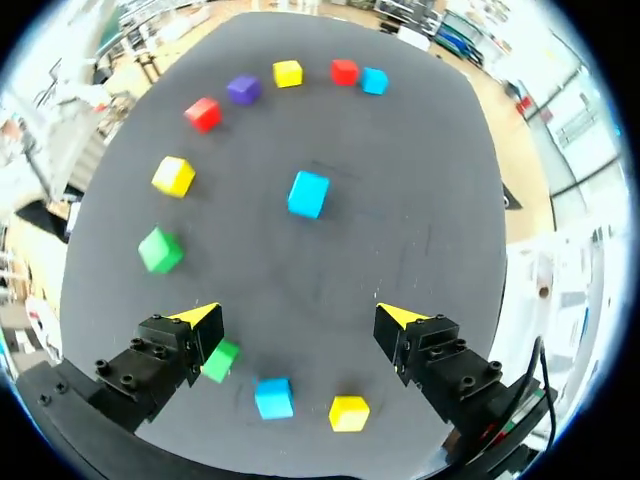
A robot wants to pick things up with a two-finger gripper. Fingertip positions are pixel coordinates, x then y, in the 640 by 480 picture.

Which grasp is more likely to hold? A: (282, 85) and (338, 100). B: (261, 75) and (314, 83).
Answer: B

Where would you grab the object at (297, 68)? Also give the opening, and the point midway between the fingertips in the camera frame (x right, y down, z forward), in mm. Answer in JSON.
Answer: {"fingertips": [[268, 80], [305, 75]], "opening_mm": 56, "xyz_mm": [-27, -225, 246]}

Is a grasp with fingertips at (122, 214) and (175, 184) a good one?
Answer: No

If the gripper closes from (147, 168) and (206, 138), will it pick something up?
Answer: No

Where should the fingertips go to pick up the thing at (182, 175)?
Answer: [[164, 213], [190, 151]]

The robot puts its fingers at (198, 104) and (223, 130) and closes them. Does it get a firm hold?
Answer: Yes

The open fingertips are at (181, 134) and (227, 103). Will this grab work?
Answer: Yes

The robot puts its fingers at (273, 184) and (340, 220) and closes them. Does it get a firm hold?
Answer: Yes

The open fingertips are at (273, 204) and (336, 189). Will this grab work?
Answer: Yes

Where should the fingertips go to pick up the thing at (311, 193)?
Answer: [[281, 193], [331, 209]]

